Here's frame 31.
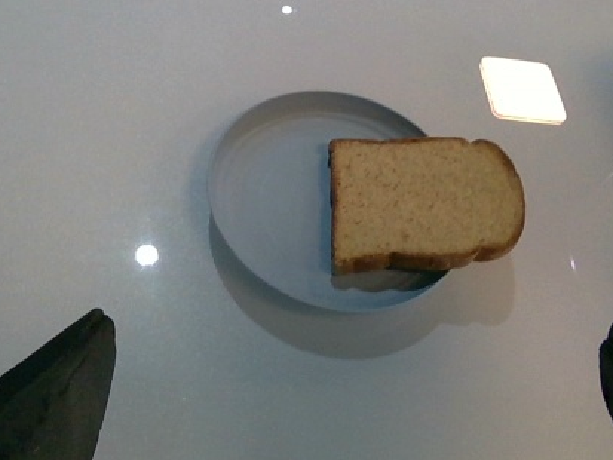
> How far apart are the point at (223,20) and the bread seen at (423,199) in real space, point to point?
Roughly 0.287 m.
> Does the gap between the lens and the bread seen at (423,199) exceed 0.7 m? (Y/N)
N.
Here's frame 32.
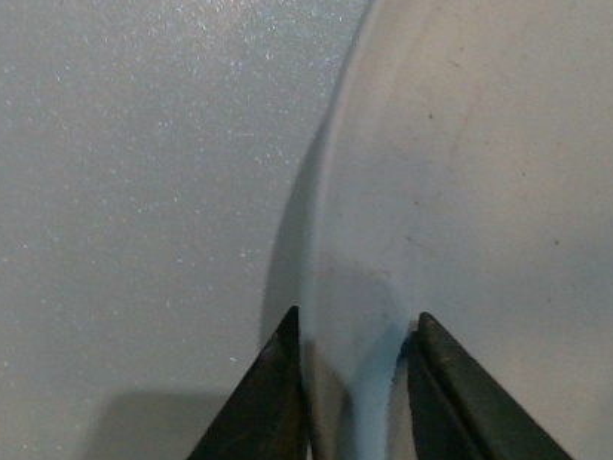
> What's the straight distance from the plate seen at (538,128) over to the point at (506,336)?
Roughly 0.039 m.
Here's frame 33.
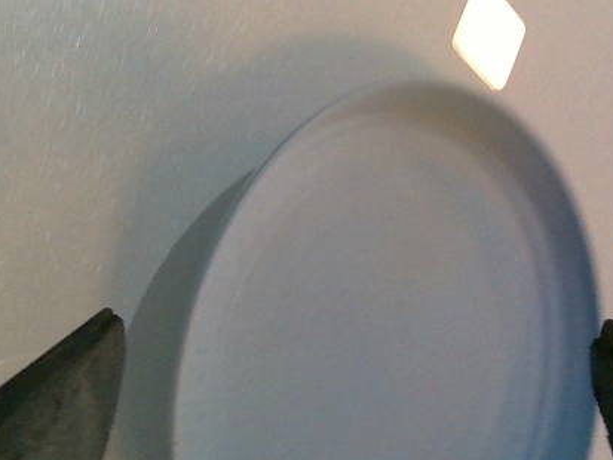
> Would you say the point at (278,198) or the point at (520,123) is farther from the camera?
The point at (520,123).
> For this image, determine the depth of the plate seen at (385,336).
Roughly 0.210 m.
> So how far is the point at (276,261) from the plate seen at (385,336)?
Roughly 0.052 m.
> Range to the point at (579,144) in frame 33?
Roughly 0.297 m.
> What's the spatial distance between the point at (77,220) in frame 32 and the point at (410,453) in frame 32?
Roughly 0.072 m.
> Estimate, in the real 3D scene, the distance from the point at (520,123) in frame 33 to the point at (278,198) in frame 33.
Roughly 0.112 m.
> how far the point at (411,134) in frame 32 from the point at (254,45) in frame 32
Roughly 0.032 m.
